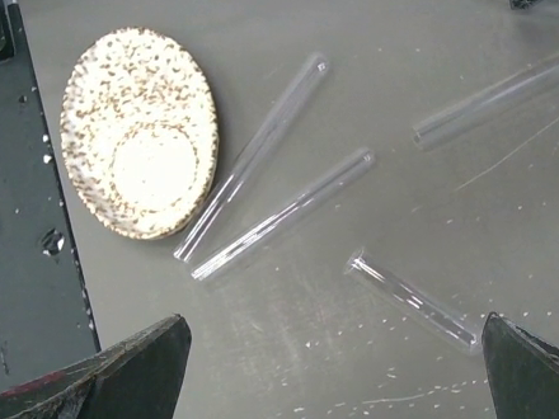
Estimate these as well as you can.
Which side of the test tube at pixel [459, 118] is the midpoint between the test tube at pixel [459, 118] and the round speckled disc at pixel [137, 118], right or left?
left
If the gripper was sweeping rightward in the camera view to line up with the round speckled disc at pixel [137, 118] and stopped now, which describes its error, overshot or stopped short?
overshot
